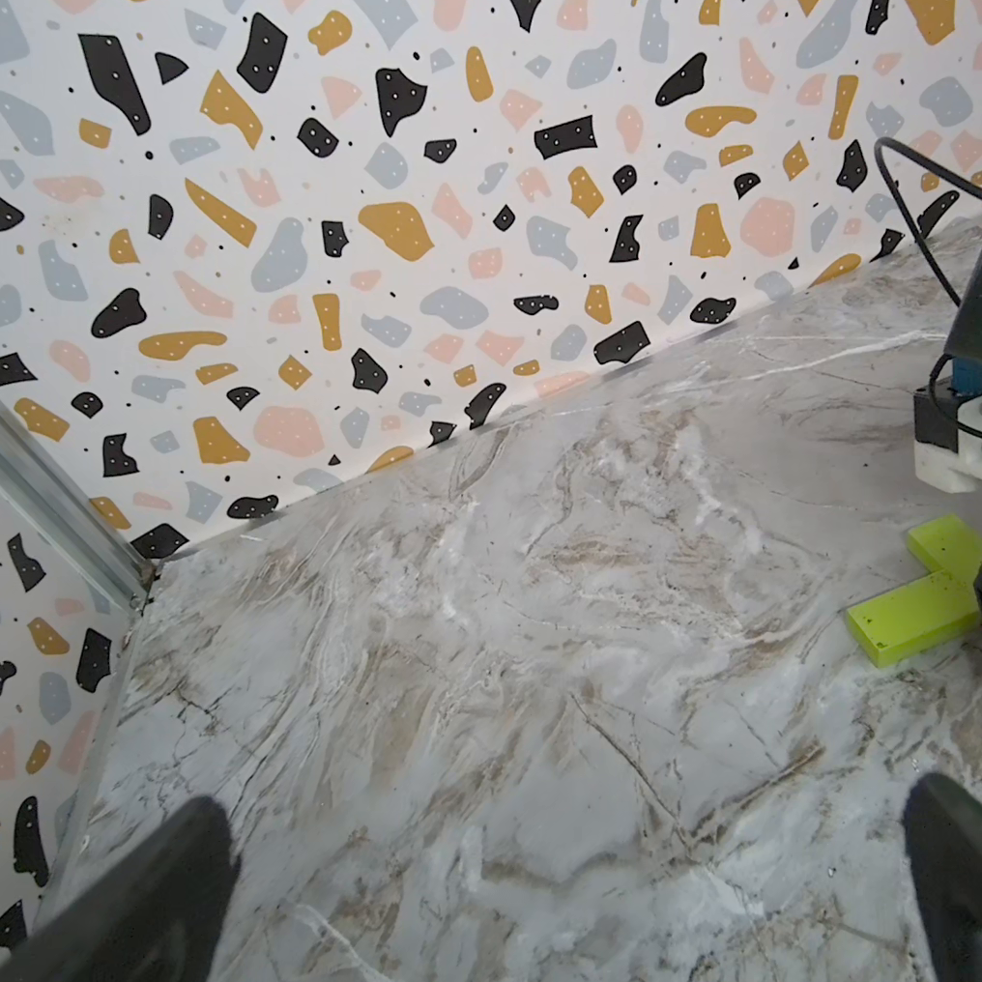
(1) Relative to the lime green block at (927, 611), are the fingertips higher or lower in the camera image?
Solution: lower
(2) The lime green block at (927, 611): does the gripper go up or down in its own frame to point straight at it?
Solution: down
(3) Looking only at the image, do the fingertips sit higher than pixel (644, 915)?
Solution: yes
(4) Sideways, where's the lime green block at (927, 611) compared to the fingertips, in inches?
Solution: right: 7.9 in
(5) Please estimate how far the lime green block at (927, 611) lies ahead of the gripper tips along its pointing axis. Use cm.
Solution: 20.6 cm
